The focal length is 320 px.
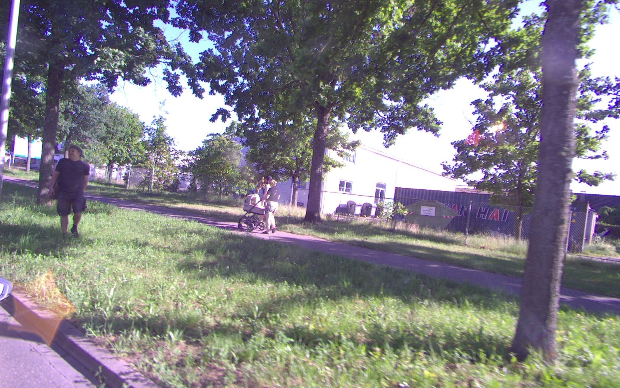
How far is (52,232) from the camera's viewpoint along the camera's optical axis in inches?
237

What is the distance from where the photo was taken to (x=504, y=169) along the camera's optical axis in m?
13.6

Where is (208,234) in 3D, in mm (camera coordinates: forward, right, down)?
(8073, -2610, 769)

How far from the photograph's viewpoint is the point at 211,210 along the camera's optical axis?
618 inches

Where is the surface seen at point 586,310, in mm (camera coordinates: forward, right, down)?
(5137, 4433, 1675)

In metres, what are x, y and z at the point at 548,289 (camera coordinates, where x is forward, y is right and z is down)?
(2.95, 2.20, 0.78)

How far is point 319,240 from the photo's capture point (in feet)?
32.1

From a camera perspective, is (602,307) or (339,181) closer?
(602,307)

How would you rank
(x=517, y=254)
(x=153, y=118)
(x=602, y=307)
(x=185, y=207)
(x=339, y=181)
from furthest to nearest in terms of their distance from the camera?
(x=339, y=181)
(x=153, y=118)
(x=185, y=207)
(x=517, y=254)
(x=602, y=307)

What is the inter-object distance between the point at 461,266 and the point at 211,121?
39.4 ft

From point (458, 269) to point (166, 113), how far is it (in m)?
18.4

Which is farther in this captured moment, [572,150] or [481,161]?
[481,161]

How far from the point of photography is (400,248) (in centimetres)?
944

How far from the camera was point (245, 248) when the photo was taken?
7077 mm

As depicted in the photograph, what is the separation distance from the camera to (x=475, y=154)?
630 inches

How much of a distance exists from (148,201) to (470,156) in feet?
54.6

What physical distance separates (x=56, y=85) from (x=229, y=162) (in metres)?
16.2

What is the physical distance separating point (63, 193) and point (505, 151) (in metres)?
13.3

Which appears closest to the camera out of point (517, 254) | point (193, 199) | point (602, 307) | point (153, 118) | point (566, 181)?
point (566, 181)

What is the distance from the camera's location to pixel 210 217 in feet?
42.4

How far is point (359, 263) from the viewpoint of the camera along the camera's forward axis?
21.5ft

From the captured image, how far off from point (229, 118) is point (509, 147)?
1283 centimetres

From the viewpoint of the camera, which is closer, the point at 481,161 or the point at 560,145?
the point at 560,145
